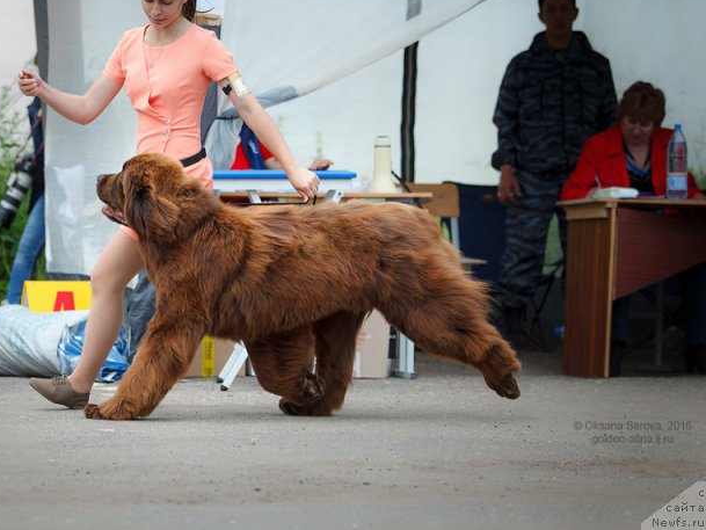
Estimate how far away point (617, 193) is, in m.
16.781
